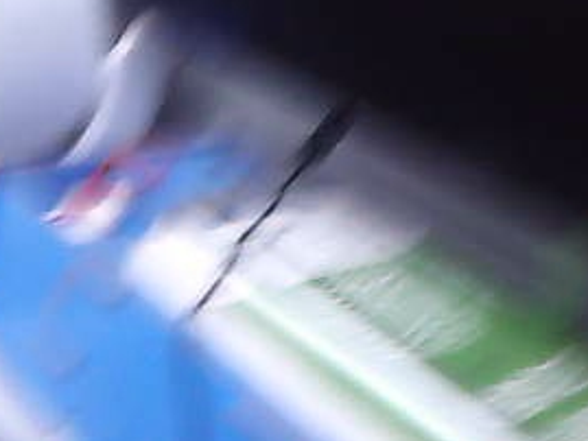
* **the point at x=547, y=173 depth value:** 43.2 centimeters.
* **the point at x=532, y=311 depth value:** 50.6 centimeters.
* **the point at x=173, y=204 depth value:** 53.8 centimeters.
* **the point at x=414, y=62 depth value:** 46.1 centimeters.
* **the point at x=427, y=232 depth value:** 55.8 centimeters.
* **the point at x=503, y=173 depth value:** 44.6 centimeters.
